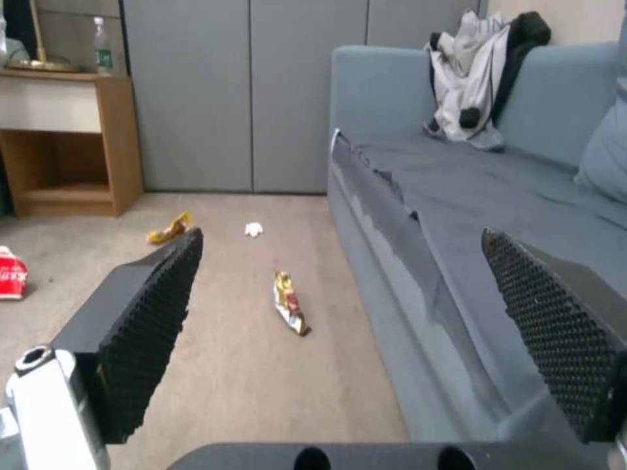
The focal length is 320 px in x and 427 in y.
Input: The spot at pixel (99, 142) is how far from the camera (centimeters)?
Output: 161.2 centimeters
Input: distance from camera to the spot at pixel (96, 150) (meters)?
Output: 1.620 meters
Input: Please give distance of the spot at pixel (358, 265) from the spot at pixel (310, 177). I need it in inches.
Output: 32.9 inches
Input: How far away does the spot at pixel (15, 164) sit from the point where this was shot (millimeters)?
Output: 1329 millimeters
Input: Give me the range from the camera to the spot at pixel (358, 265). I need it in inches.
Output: 38.4 inches
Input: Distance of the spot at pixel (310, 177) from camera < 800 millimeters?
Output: no
